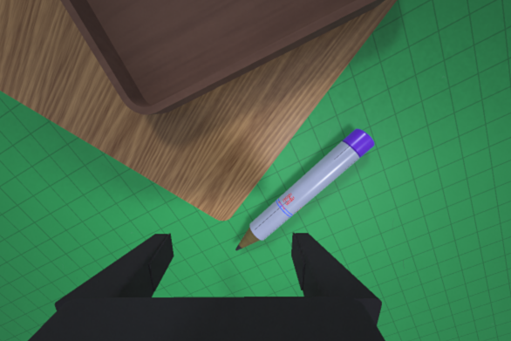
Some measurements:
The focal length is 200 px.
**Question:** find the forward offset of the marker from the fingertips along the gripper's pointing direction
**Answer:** Approximately 0.041m.

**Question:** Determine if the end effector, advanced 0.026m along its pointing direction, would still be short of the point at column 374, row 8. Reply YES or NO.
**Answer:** YES.

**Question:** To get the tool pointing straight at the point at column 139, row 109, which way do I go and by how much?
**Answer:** Go 0.055m left and 0.066m up.

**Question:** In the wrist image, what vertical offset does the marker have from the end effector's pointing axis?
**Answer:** 0.017m up in the tool frame.

